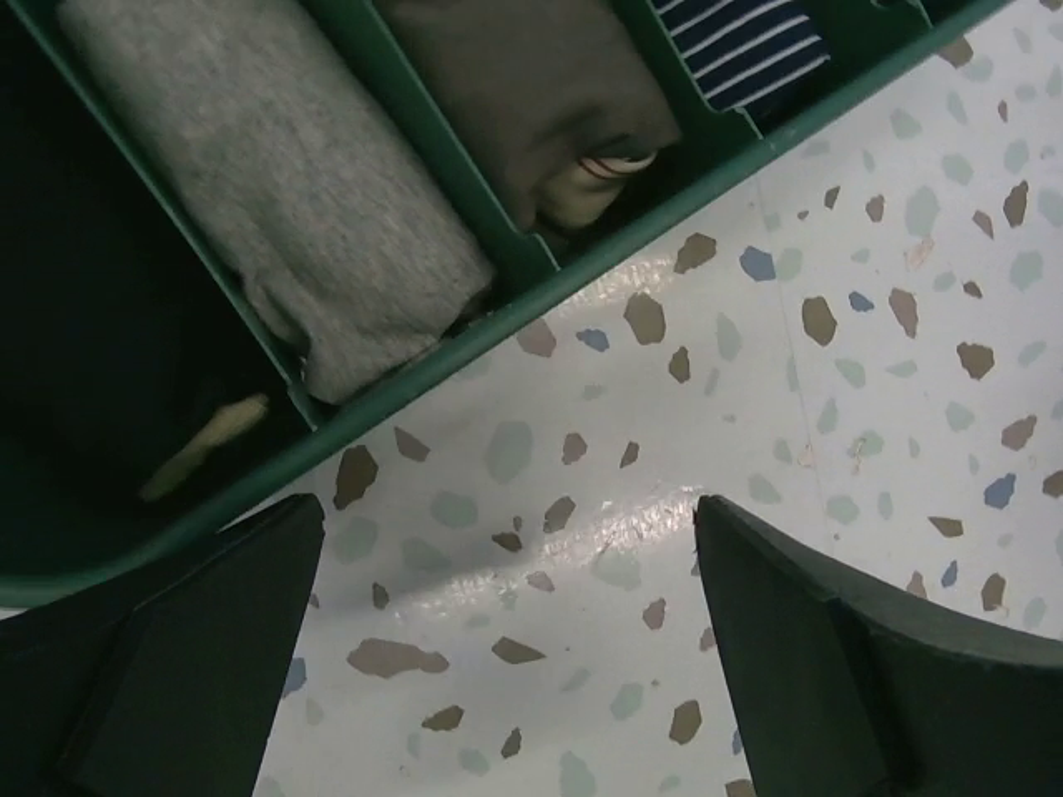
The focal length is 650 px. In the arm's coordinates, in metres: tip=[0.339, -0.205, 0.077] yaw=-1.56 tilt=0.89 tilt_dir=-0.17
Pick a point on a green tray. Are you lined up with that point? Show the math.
Green tray: at (876, 40)
Spot straight below the gripper: (469, 484)
Error right in the image: about 0.098 m
Error up in the image: about 0.123 m
Image right, in the arm's axes = (cos(yaw), sin(yaw)) = (cos(-1.56), sin(-1.56)) = (0.011, -1.000)
Image up, in the arm's axes = (-sin(yaw), cos(yaw)) = (1.000, 0.011)
Move = error right * image right + error up * image up = 0.098 * (0.011, -1.000) + 0.123 * (1.000, 0.011) = (0.124, -0.097) m
Target = tip + move = (0.339, -0.205) + (0.124, -0.097) = (0.463, -0.302) m
Length of the move = sqrt(0.124^2 + (-0.097)^2) = 0.157 m
Lined up (within 0.02 m)? 0.157 >= 0.02, so no
